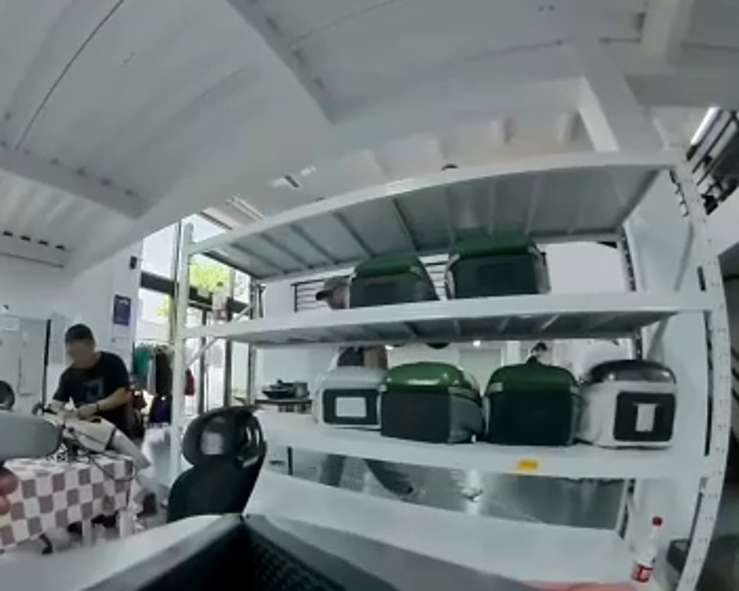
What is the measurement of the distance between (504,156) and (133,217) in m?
5.18

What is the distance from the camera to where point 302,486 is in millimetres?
1379

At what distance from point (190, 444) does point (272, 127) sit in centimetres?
200.9

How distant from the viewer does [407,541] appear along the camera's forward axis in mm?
962

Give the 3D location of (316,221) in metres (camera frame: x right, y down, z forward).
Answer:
(-0.198, -0.296, 1.281)

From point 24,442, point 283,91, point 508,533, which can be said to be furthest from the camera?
point 283,91

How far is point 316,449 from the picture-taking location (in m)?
0.95

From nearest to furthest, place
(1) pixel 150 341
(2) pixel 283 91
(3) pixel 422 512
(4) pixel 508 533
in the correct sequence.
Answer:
(4) pixel 508 533 < (3) pixel 422 512 < (2) pixel 283 91 < (1) pixel 150 341

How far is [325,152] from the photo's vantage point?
1882mm

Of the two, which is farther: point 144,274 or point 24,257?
point 144,274

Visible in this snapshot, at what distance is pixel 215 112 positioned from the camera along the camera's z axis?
5.740 ft

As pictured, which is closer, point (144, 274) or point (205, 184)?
point (205, 184)

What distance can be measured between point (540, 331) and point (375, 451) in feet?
2.84

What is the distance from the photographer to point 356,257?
5.494ft

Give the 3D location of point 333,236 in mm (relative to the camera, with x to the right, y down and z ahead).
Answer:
(-149, -260, 1427)

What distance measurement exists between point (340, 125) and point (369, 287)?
1142 mm

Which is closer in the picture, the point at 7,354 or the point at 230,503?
the point at 230,503

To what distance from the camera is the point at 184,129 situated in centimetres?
180.5

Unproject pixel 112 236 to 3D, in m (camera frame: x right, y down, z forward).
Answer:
(-2.479, -0.734, 2.529)

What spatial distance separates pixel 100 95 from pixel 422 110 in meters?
1.79

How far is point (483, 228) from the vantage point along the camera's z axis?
4.557 ft

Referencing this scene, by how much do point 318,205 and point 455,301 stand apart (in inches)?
22.94

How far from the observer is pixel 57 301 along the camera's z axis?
2.74m
